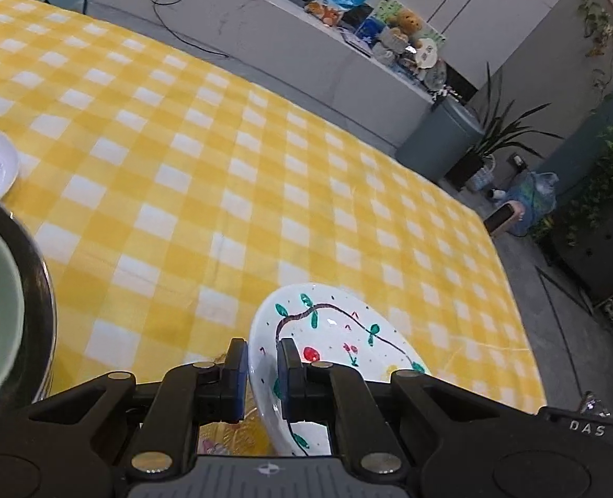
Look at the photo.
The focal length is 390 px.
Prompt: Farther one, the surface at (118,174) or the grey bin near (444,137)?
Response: grey bin near (444,137)

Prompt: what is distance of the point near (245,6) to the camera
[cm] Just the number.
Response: 134.8

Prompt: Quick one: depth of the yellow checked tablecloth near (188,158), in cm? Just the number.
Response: 34.7

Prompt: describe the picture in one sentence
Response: A black gripper is at a decorated white plate over a yellow and white checked tablecloth, with dishes at the left edge and a grey bin, a plant and assorted clutter in the background.

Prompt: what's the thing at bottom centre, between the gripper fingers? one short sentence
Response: It's a white plate decorated with a vine, green leaves and red spots.

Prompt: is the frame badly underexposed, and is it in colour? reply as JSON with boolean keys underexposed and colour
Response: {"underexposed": false, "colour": true}

